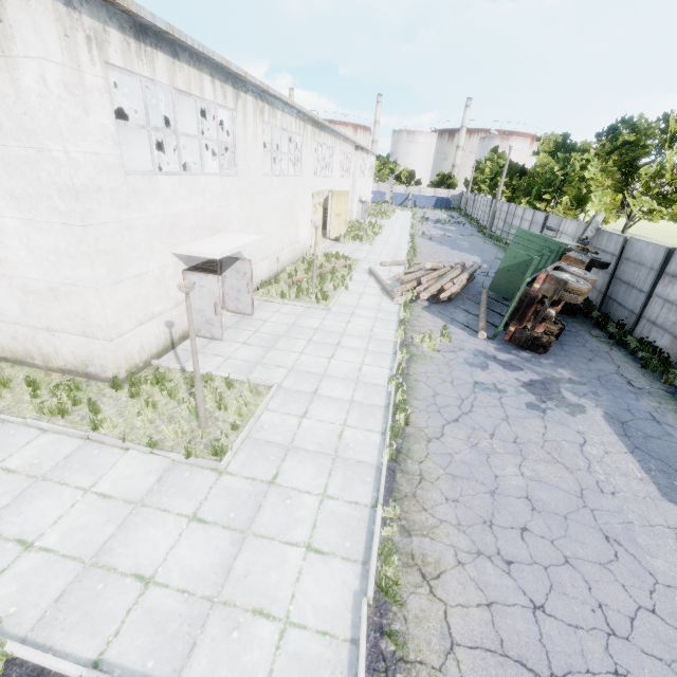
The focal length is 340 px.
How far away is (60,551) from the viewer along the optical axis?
502 centimetres

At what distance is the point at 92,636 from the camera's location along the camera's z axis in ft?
13.7

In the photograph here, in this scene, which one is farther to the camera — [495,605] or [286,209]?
[286,209]

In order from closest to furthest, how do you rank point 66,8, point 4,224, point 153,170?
point 66,8 → point 4,224 → point 153,170

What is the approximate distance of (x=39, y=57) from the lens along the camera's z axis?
5.76 m

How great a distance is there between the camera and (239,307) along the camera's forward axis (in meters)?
13.2

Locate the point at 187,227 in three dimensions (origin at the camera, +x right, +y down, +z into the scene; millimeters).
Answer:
(-4589, -3365, 10305)

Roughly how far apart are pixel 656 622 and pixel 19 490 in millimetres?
10178

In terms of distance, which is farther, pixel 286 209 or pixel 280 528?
pixel 286 209

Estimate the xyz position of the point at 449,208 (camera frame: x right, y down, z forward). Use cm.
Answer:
(2200, -2579, 6738)

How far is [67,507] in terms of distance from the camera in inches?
223

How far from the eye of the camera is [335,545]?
5430mm

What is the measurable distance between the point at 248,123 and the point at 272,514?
13.4 metres

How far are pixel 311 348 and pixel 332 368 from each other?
1.40 meters

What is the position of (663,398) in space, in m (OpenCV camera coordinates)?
(9.83, 1.81, 10.23)

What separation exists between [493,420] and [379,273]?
13520mm

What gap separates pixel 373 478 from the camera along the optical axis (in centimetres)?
668

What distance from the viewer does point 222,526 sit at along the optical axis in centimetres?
557

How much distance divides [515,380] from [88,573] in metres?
10.9

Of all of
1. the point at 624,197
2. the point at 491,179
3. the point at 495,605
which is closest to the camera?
the point at 495,605

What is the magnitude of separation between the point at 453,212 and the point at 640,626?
69.3 metres

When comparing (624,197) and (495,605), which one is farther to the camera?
(624,197)

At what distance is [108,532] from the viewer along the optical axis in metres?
5.33
